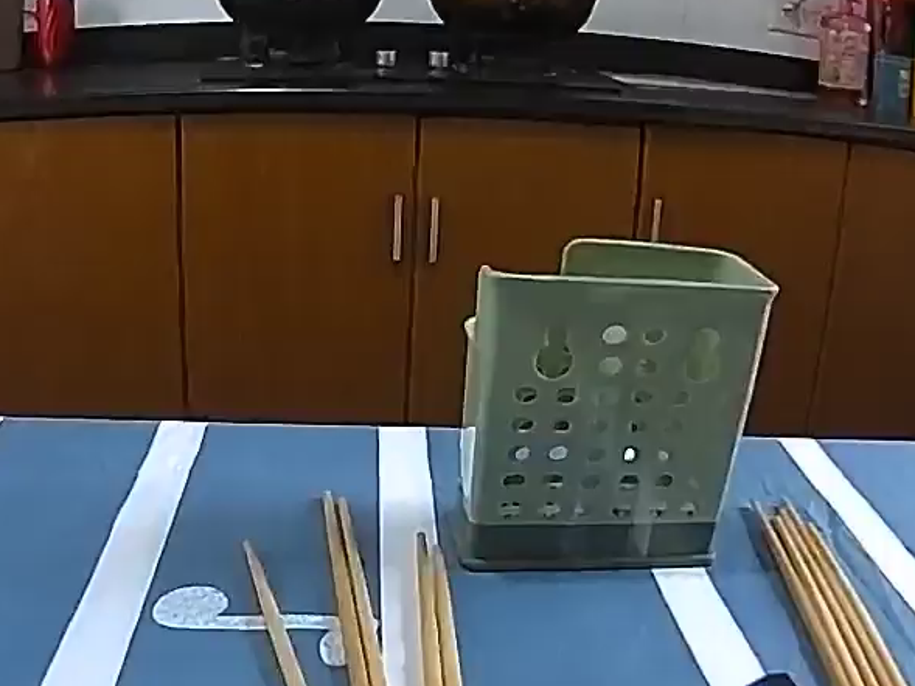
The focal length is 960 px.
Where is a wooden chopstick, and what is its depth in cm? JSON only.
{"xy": [294, 680], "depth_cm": 35.5}
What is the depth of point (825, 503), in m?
0.497
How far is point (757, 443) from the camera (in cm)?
56.7
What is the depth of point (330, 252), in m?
1.519
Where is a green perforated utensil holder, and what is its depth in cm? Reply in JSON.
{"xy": [612, 371], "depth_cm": 39.6}
